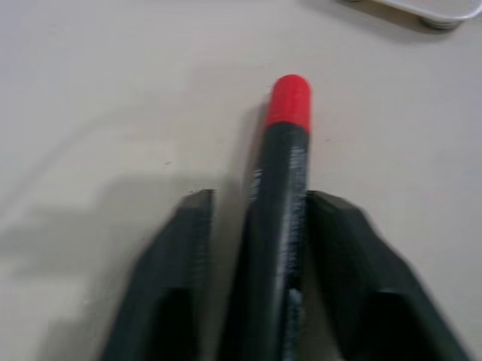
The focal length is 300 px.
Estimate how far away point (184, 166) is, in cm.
11.5
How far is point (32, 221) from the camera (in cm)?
10.5
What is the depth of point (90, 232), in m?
0.102
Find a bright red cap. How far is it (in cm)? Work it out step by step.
Position in the image: (290, 95)
Edge pixels: (270, 99), (309, 104)
Apparent size = √((309 - 270)² + (104 - 99)²) = 39 px
Physical size ≈ 1.6 cm
Distance from the camera = focal length × physical size / apparent size = 300 × 1.6 / 39 = 12.3 cm
